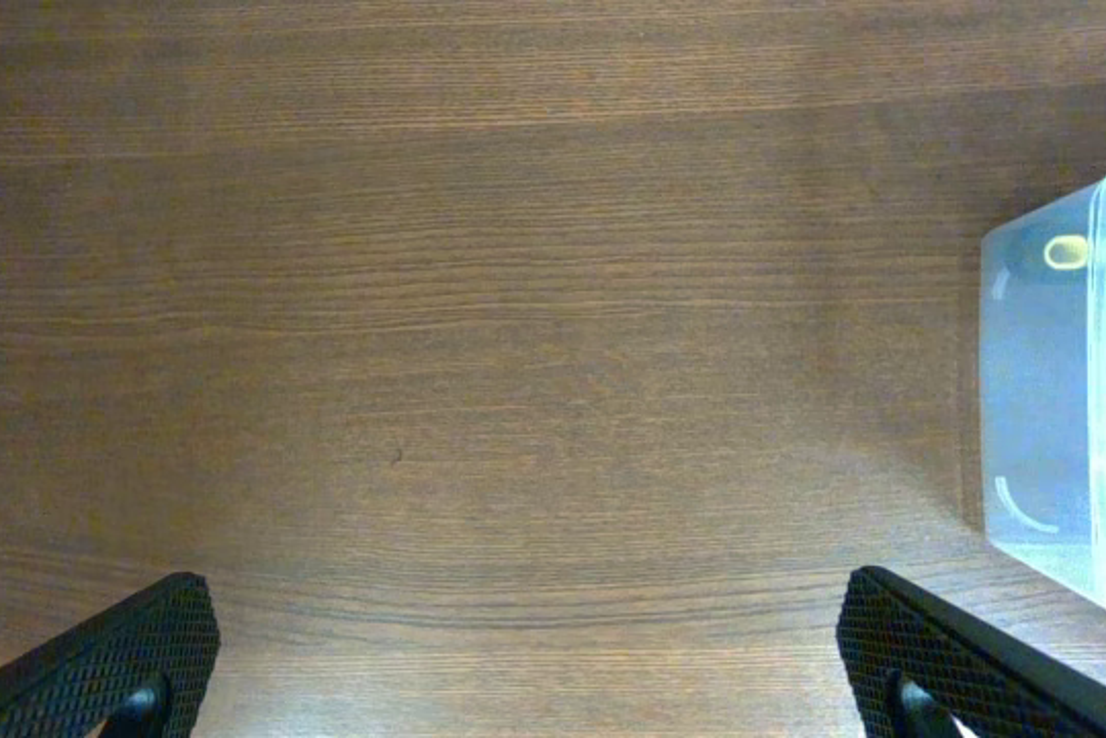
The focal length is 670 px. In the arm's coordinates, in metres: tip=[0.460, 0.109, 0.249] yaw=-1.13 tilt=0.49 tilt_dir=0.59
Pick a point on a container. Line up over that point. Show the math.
Container: pixel (1084, 411)
Spot straight below the gripper: (568, 448)
Error right in the image ≈ 0.203 m
Error up in the image ≈ 0.025 m
Image right, in the arm's axes = (cos(yaw), sin(yaw)) = (cos(-1.13), sin(-1.13)) = (0.427, -0.904)
Image up, in the arm's axes = (-sin(yaw), cos(yaw)) = (0.904, 0.427)
Move = error right × image right + error up × image up = 0.203 × (0.427, -0.904) + 0.025 × (0.904, 0.427) = (0.109, -0.173) m
New position = tip + move = (0.460, 0.109) + (0.109, -0.173) = (0.569, -0.064) m
Distance to move = √(0.109² + (-0.173)²) = 0.204 m
Lined up before moving (within 0.02 m)? 0.204 ≥ 0.02, so no
